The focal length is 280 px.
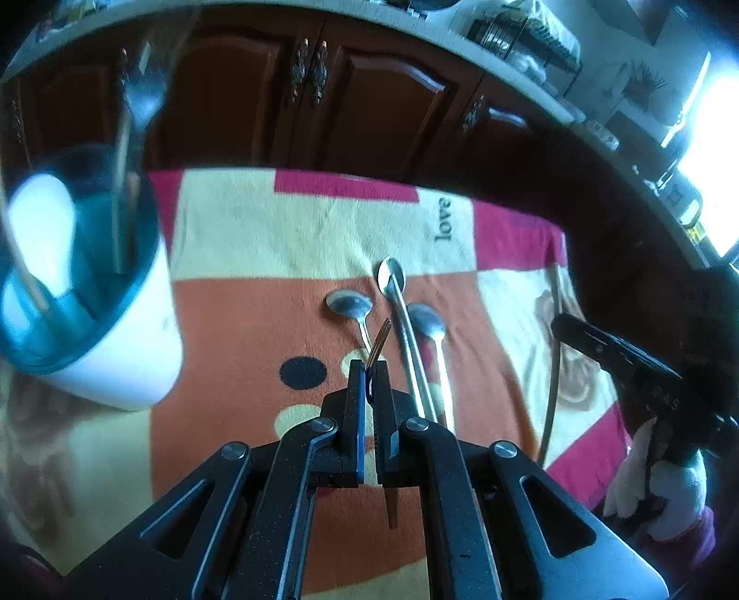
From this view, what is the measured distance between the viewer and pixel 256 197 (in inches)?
9.52

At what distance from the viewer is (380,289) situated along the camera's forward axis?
279 millimetres

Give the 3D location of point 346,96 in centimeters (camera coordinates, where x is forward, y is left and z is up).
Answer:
(51.0, 4.2, 45.5)

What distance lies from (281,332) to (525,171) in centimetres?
95.9

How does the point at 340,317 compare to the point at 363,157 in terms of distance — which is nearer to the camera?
the point at 340,317

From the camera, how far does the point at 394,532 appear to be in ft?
0.516

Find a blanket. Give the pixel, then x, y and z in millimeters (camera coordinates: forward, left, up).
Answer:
(259, 231), at (246, 98, 66)

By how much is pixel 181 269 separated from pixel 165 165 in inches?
20.93

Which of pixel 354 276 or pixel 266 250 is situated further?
pixel 354 276

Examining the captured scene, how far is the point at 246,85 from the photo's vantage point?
1.393ft

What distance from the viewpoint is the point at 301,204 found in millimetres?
260

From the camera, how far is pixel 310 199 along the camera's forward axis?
263 millimetres

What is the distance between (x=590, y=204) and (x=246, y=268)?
88.7cm

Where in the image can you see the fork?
[380,339]

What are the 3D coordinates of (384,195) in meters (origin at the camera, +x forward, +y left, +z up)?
(0.294, -0.021, 0.115)

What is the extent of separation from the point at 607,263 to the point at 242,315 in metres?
0.858

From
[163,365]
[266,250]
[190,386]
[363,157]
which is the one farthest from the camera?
[363,157]

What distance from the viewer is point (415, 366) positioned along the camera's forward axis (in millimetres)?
241

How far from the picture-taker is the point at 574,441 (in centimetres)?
24.6
